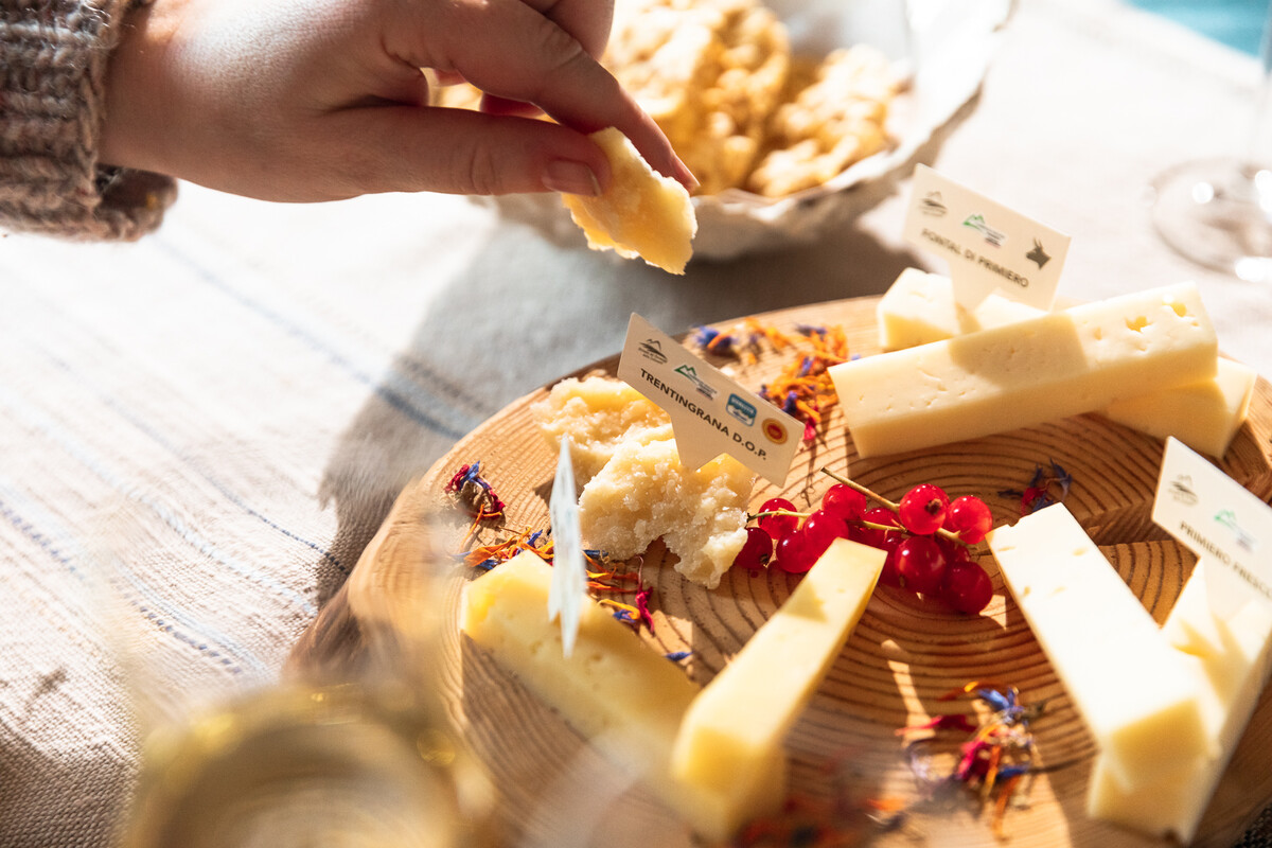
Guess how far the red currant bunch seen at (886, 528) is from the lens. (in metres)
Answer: 0.309
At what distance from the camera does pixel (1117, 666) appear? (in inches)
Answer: 10.5
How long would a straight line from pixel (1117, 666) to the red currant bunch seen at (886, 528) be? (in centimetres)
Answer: 6.2
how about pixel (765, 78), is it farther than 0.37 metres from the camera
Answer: Yes.
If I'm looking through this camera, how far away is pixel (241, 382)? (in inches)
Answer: 17.0
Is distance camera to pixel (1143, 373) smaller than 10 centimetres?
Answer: No.
